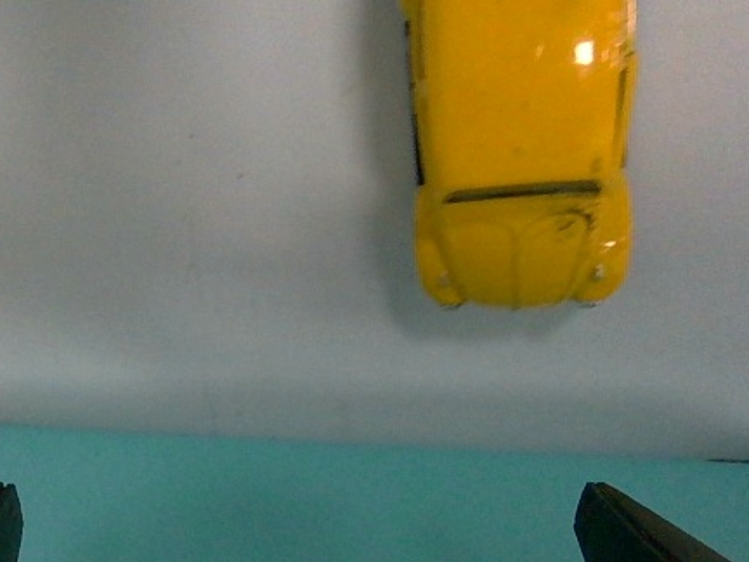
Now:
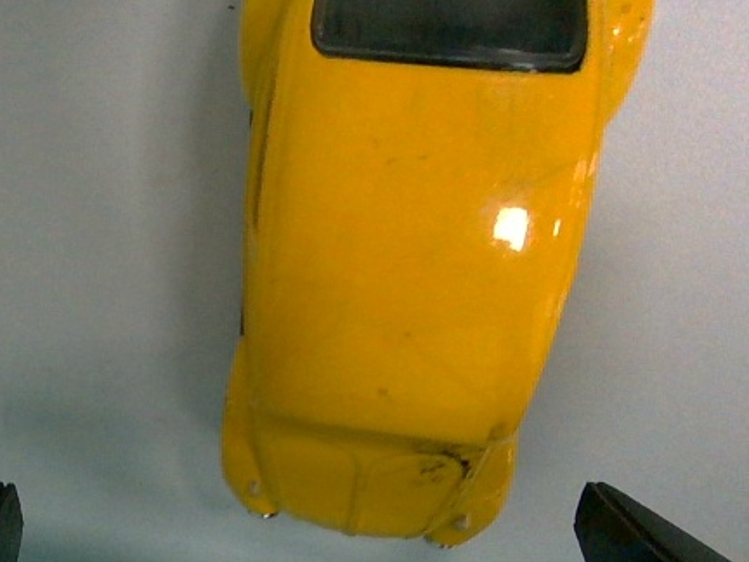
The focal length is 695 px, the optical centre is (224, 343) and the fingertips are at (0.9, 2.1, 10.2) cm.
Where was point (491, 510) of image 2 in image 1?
[619, 265]
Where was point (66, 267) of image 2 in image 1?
[290, 168]
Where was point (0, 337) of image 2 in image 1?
[248, 232]
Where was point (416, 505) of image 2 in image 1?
[561, 260]
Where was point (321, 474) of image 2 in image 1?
[489, 250]
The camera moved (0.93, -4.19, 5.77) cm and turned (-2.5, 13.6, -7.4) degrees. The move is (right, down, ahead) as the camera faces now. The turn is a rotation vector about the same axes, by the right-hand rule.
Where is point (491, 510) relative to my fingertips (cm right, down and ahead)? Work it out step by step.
Match in image 1: (619, 265)
Lens distortion: small
Without the rotation = (619, 265) rotated by (2.5, -13.6, 7.4) degrees = (433, 280)
Shift in y = 280 - 510 = -230 px
Pixels from centre = 280 - 343 = -63 px
Depth = (focal length × move down - pixels from centre × move ahead) / shift = (695 × (-4.19) - (-63) × 5.77) / (-230) = (-2912.05 - (-363.51)) / (-230) = -2548.54 / (-230) = 11.1 cm
Right of the camera = (x - centre x) × depth / focal length = (491 - 224) × 11.1 / 695 = 4.3 cm
Down from the camera = (y - centre y) × depth / focal length = (510 - 343) × 11.1 / 695 = 2.7 cm
From the fingertips = (right, down, depth) - fingertips = (4.3, 2.7, 11.1) - (0.9, 2.1, 10.2) = (3.4, 0.6, 0.9) cm
Would the fingertips close on that exact spot? maybe
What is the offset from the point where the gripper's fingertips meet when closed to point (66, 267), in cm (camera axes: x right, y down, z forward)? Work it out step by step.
Match in image 1: (290, 168)
Lens distortion: small
Without the rotation = (290, 168) rotated by (2.5, -13.6, 7.4) degrees = (149, 134)
Shift in y = 134 - 267 = -133 px
Pixels from centre = 134 - 343 = -209 px
Depth = (focal length × move down - pixels from centre × move ahead) / shift = (695 × (-4.19) - (-209) × 5.77) / (-133) = (-2912.05 - (-1205.93)) / (-133) = -1706.12 / (-133) = 12.8 cm
Right of the camera = (x - centre x) × depth / focal length = (66 - 224) × 12.8 / 695 = -2.9 cm
Down from the camera = (y - centre y) × depth / focal length = (267 - 343) × 12.8 / 695 = -1.4 cm
From the fingertips = (right, down, depth) - fingertips = (-2.9, -1.4, 12.8) - (0.9, 2.1, 10.2) = (-3.8, -3.5, 2.6) cm
Would the fingertips close on that exact spot? no
